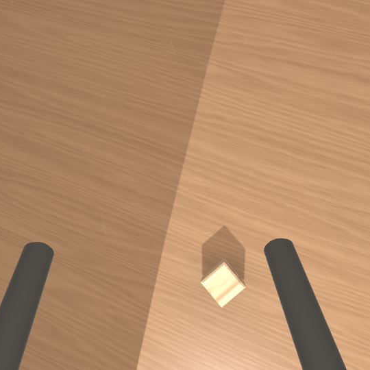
the block sideways distance from gripper	right: 4.5 cm
TCP to the block along tool axis	6.2 cm
